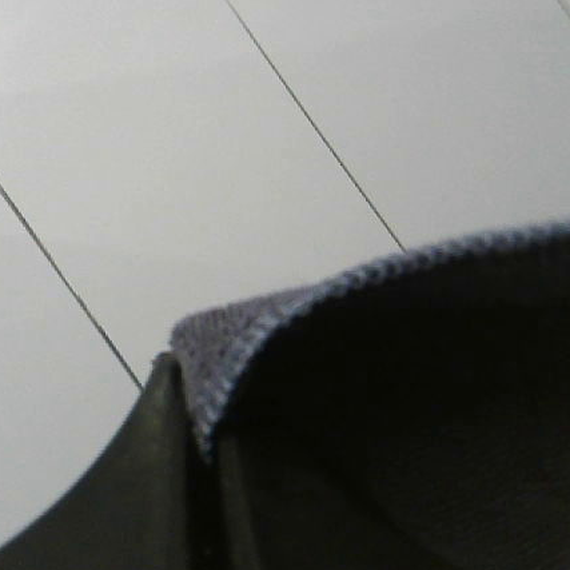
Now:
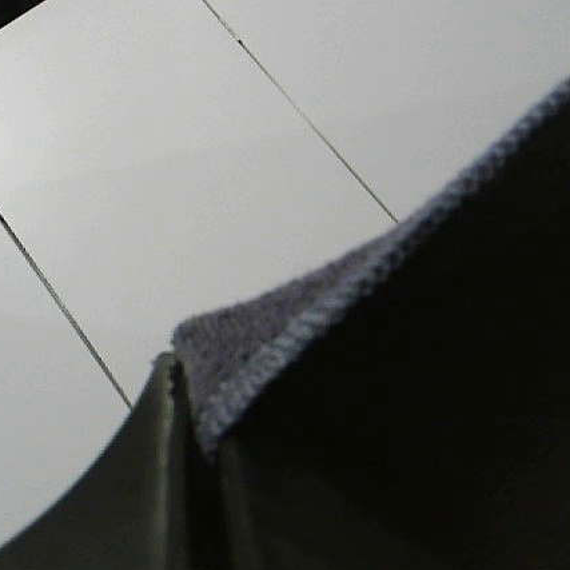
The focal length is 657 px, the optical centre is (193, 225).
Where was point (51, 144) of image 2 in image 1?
[7, 60]
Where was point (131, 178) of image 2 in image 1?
[88, 98]
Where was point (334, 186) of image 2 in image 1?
[276, 114]
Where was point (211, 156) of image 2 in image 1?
[165, 80]
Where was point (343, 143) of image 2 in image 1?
[287, 73]
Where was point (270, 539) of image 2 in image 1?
on the gripper
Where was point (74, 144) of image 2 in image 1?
[30, 61]
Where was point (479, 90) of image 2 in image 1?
[412, 27]
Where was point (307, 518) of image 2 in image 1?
on the gripper
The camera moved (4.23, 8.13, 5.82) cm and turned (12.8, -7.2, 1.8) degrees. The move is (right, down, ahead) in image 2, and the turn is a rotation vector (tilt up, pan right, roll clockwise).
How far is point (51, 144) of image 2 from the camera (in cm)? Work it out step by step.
In image 1: (7, 60)
Lens distortion: small
Without the rotation = (7, 60) rotated by (-12.8, 7.2, -1.8) degrees = (95, 217)
Disparity in y = 217 − 144 = 73 px
Pixels from centre = 217 − 225 = -8 px
Depth = (focal length × move down − pixels from centre × move ahead) ÷ disparity = (657 × 8.13 − (-8) × 5.82) ÷ 73 = (5341.41 − (-46.56)) ÷ 73 = 5387.97 ÷ 73 = 73.8 cm
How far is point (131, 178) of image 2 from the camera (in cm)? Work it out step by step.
In image 1: (88, 98)
Lens distortion: small
Without the rotation = (88, 98) rotated by (-12.8, 7.2, -1.8) degrees = (171, 249)
Disparity in y = 249 − 178 = 71 px
Pixels from centre = 249 − 225 = 24 px
Depth = (focal length × move down − pixels from centre × move ahead) ÷ disparity = (657 × 8.13 − 24 × 5.82) ÷ 71 = (5341.41 − 139.68) ÷ 71 = 5201.73 ÷ 71 = 73.3 cm
